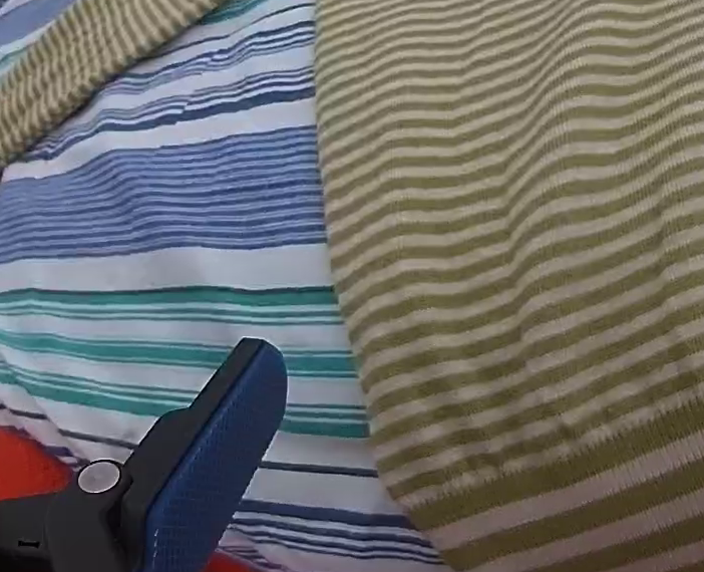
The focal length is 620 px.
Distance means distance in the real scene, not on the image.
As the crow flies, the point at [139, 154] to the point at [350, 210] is 13 centimeters.
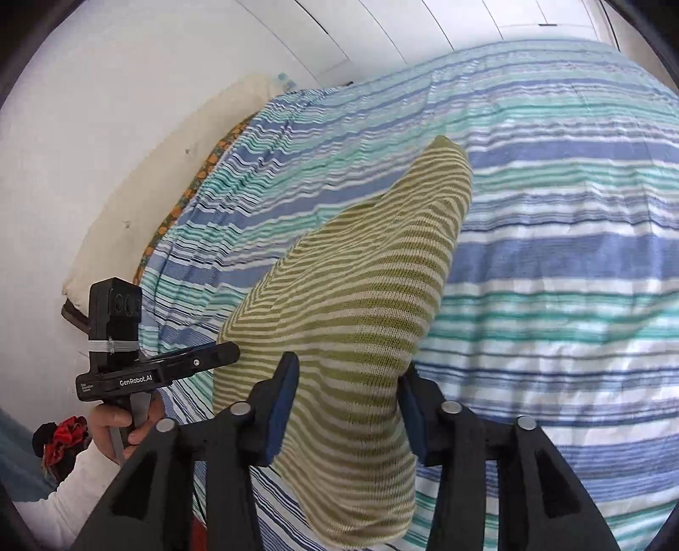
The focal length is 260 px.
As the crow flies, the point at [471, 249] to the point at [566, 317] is 12 centimeters.
